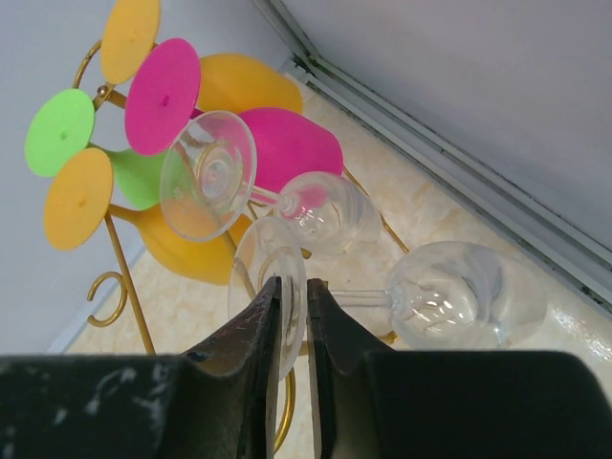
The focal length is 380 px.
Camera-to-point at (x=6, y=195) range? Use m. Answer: 0.542 m
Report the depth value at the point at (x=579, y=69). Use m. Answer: 0.224 m
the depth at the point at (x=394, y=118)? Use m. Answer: 0.566 m
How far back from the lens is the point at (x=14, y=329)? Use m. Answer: 0.709 m
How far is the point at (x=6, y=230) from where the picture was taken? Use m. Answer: 0.576 m
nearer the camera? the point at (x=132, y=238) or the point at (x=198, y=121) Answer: The point at (x=198, y=121)
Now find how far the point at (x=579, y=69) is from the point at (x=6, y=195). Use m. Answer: 0.684 m
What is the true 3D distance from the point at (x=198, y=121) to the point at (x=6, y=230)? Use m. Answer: 0.555 m
